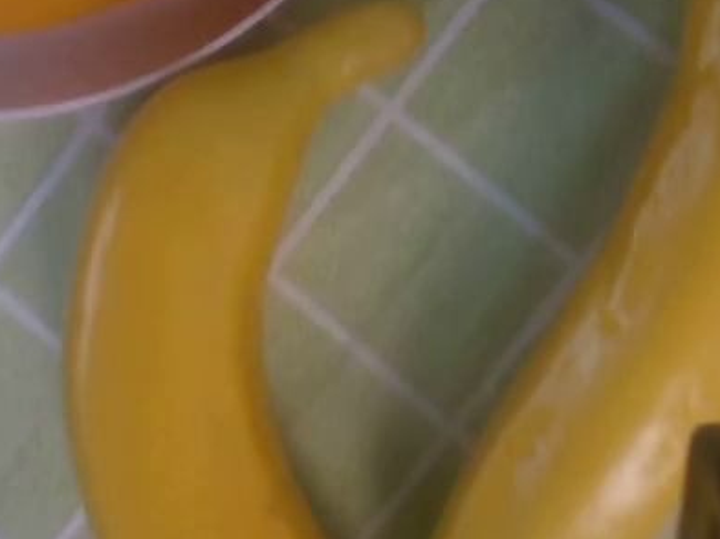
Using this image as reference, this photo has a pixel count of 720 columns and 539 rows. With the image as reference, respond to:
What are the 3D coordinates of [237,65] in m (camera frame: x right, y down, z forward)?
(-0.024, -0.039, 0.217)

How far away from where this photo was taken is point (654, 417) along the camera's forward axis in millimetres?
184

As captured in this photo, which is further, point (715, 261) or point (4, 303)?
point (4, 303)

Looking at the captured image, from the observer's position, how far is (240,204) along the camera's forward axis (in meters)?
0.213

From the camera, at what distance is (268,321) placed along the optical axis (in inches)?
9.24

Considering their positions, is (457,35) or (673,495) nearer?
(673,495)

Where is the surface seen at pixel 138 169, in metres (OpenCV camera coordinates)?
(-0.041, -0.019, 0.211)

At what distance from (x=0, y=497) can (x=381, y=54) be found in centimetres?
12.6

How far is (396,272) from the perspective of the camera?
231mm

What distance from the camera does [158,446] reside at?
0.206m

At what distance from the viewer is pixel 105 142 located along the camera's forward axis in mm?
243

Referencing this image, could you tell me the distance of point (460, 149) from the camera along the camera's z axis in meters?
0.230

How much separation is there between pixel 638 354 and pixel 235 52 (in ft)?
0.351

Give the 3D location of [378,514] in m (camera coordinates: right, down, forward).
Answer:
(0.004, 0.051, 0.228)

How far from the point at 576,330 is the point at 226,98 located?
78mm

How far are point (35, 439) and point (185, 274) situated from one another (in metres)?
0.063

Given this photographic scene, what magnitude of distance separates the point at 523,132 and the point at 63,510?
12.7cm

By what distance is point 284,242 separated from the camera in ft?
0.773

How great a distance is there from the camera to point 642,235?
19.2cm

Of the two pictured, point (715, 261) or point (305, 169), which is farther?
point (305, 169)
